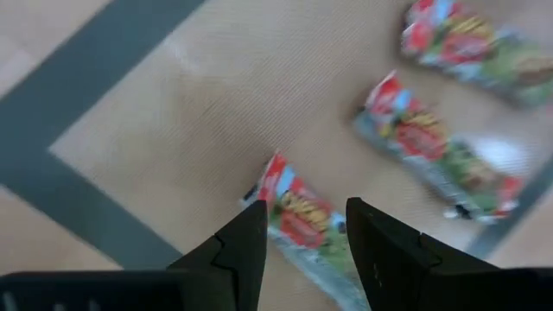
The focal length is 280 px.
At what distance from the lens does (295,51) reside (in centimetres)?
16.2

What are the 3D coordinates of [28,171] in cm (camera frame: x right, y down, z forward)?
(-12.0, 0.6, 13.3)

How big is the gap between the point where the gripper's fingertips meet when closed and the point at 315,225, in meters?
0.07

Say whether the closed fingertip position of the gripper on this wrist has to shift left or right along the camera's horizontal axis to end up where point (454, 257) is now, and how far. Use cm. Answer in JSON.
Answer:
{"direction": "right", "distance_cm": 2.9}

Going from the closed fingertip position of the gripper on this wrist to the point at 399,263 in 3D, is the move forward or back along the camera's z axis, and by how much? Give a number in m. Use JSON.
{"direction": "back", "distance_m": 0.042}

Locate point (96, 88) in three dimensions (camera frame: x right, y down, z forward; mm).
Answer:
(-89, -34, 135)

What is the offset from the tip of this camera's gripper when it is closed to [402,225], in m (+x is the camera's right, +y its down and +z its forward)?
(0.025, 0.000, -0.030)

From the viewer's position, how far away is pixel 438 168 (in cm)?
18.0

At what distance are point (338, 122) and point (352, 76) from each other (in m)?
0.03

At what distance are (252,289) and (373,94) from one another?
0.12 metres

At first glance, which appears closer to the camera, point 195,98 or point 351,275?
point 195,98

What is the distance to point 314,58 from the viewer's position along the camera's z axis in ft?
0.55

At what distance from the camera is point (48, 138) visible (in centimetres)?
13.3

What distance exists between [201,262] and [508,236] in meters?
0.28

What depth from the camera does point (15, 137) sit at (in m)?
0.13

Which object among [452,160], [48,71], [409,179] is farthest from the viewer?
[409,179]

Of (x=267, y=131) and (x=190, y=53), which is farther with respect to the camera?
(x=267, y=131)

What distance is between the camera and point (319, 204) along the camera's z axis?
0.574 ft

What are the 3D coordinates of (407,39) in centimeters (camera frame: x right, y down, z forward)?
(7.7, -7.1, 16.7)

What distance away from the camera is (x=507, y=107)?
0.22 m

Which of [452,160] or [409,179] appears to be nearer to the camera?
[452,160]

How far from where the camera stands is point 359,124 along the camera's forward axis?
166 millimetres

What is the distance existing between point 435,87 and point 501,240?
6.10 inches

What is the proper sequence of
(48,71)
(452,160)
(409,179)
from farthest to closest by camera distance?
(409,179)
(452,160)
(48,71)

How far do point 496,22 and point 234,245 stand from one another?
9.67 inches

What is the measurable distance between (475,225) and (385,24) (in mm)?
179

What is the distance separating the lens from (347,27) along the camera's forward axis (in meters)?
0.17
